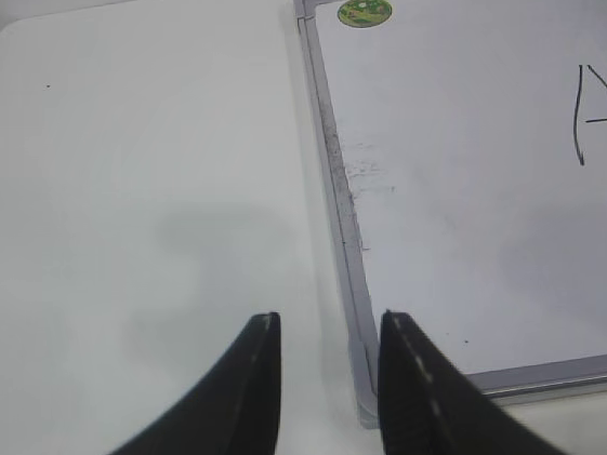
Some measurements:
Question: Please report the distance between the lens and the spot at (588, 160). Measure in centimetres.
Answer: I'd say 39.1 centimetres.

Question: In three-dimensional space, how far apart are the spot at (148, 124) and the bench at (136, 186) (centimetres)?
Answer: I'd say 7.5 centimetres.

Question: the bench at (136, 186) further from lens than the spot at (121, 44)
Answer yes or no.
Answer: no

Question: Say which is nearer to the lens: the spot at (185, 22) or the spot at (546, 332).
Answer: The spot at (546, 332) is nearer the lens.

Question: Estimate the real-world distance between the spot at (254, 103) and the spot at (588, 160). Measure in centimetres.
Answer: roughly 28.1 centimetres

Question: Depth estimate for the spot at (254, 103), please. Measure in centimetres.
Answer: 48.6 centimetres.

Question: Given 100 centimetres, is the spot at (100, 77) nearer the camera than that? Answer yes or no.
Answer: yes

